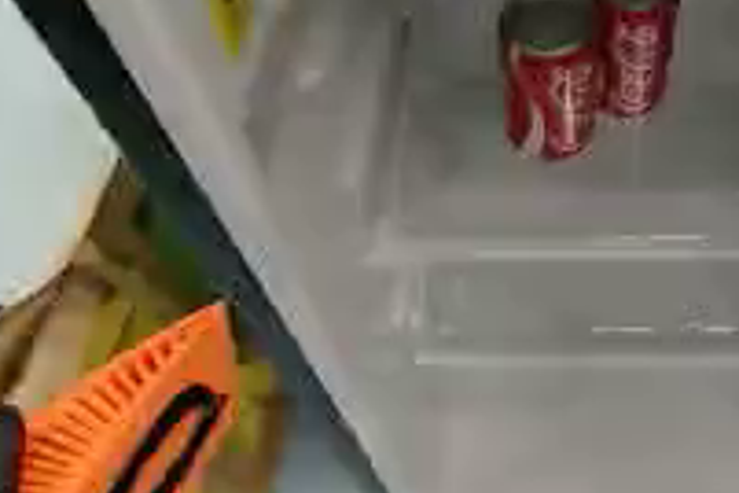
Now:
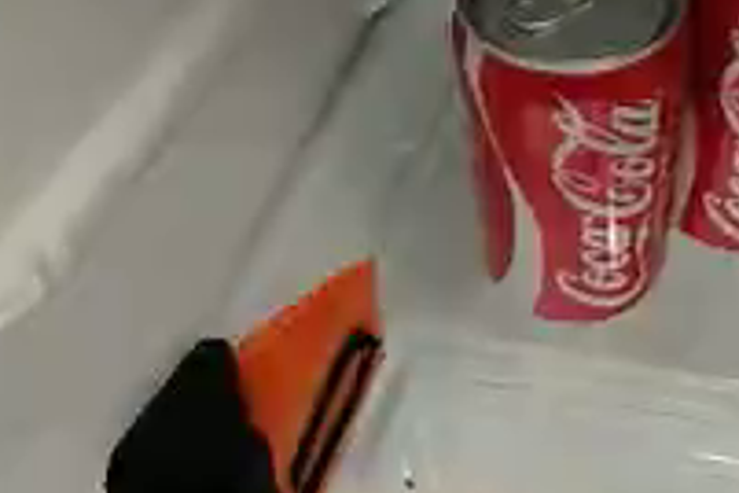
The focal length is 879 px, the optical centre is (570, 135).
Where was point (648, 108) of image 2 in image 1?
[585, 62]
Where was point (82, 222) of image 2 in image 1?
[362, 142]
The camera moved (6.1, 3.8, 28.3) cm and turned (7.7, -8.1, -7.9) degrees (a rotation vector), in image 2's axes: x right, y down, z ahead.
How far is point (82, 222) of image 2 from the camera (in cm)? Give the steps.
Match in image 1: (362, 142)
Lens distortion: small
Corrected for the turn = (362, 142) rotated by (-7.7, 8.1, 7.9) degrees = (481, 239)
Parallax in x = 481 - 82 = 399 px
Pixels from centre = 481 - 570 = -89 px
Depth = (focal length × move right - pixels from centre × move ahead) / parallax = (879 × 6.1 - (-89) × 28.3) / 399 = (5361.9 - (-2518.7)) / 399 = 7880.6 / 399 = 19.8 cm
